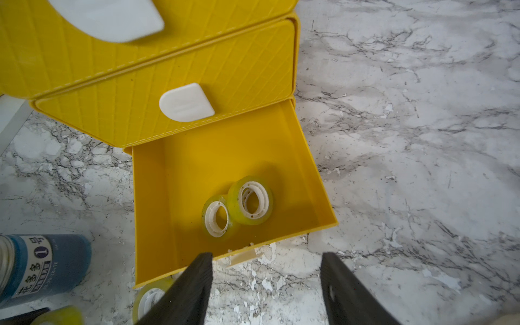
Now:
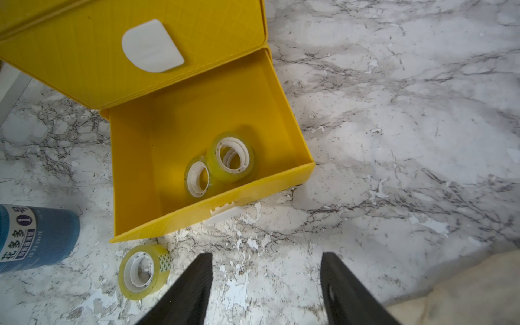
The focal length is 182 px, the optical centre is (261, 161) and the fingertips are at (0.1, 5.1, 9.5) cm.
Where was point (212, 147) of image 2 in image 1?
[235, 192]
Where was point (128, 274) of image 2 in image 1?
[142, 309]
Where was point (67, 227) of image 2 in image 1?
[80, 255]
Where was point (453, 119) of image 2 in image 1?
[466, 172]
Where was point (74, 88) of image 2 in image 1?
[104, 132]
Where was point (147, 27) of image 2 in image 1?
[186, 88]
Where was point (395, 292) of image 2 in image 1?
out of view
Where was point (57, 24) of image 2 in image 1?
[101, 85]
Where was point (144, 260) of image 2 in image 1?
[157, 295]
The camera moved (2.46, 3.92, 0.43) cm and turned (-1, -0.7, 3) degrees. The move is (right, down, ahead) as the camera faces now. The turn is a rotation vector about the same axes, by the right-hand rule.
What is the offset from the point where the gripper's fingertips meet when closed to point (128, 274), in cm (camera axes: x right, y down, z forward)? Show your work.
Match in image 1: (142, 309)
Lens distortion: small
Without the rotation = (142, 309) rotated by (1, 0.7, -3) degrees = (154, 309)
Parallax in y = 309 - 274 = 35 px
Pixels from centre = 309 - 161 = 148 px
Depth = (focal length · move down - pixels from centre · move ahead) / parallax = (182 · 3.92 - 148 · 0.43) / 35 = (713.44 - 63.64) / 35 = 649.8 / 35 = 18.6 cm
Right of the camera ≈ -13.6 cm
Down from the camera ≈ 10.9 cm
Offset = (right, down, depth) - fingertips = (-13.6, 10.9, 18.6) - (0.1, 5.1, 9.5) = (-13.7, 5.8, 9.1) cm
Between the fingers? no
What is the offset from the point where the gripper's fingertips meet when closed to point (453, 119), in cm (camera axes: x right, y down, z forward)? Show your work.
Match in image 1: (466, 172)
Lens distortion: small, but non-square pixels can throw off triangulation
Estimated depth ≈ 20.1 cm
Right of the camera ≈ 21.3 cm
Down from the camera ≈ -4.4 cm
Offset = (right, down, depth) - fingertips = (21.3, -4.4, 20.1) - (0.1, 5.1, 9.5) = (21.2, -9.5, 10.6) cm
Between the fingers? no
